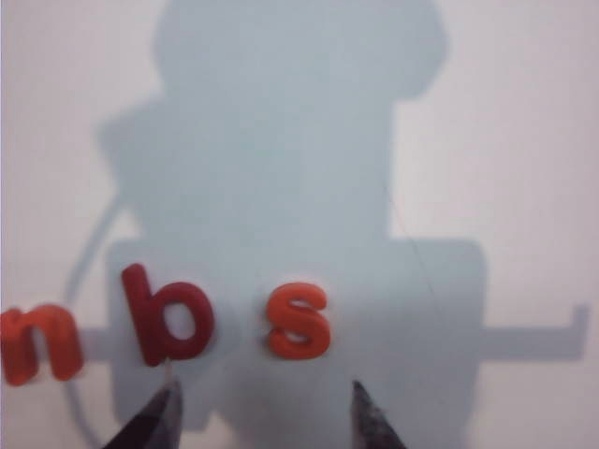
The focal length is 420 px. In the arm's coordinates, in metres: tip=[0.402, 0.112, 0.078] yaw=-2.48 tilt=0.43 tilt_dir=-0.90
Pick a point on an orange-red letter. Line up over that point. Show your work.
Orange-red letter: pixel (290, 317)
Where the gripper would land: (278, 329)
Gap right in the image ≈ 0.004 m
Gap up in the image ≈ 0.005 m
Image right, in the arm's axes = (cos(yaw), sin(yaw)) = (cos(-2.48), sin(-2.48)) = (-0.789, -0.614)
Image up, in the arm's axes = (-sin(yaw), cos(yaw)) = (0.614, -0.789)
Move = gap right × image right + gap up × image up = 0.004 × (-0.789, -0.614) + 0.005 × (0.614, -0.789) = (0.000, -0.006) m
Target = tip + move = (0.402, 0.112) + (0.000, -0.006) = (0.402, 0.106) m
Distance to move = √(0.000² + (-0.006)²) = 0.006 m
Lined up already (within 0.02 m)? 0.006 < 0.02, so yes
